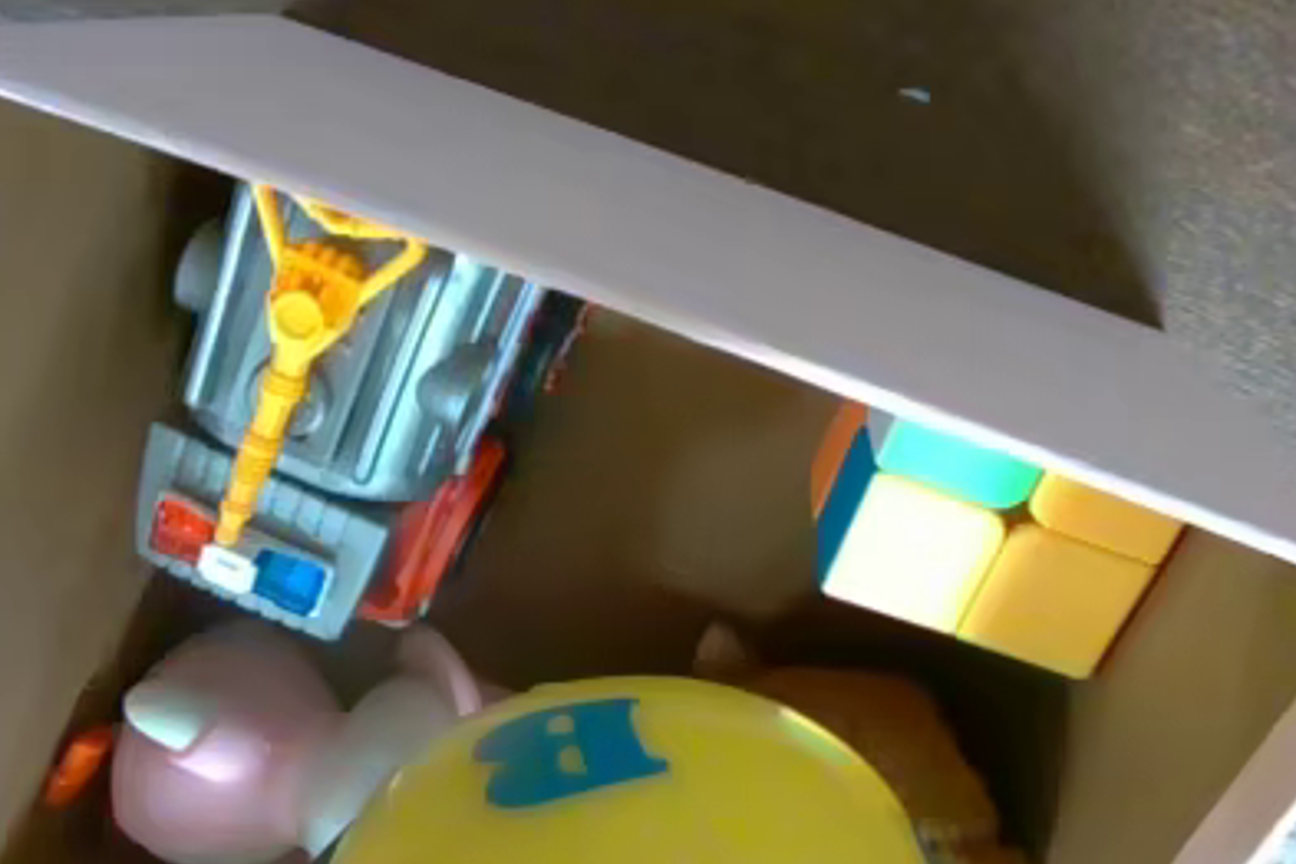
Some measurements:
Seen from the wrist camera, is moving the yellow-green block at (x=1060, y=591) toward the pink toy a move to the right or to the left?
Left.
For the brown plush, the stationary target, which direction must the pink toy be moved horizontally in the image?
Right.
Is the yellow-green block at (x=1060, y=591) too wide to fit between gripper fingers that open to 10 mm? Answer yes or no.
Yes.
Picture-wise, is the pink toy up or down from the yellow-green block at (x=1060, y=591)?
Down.
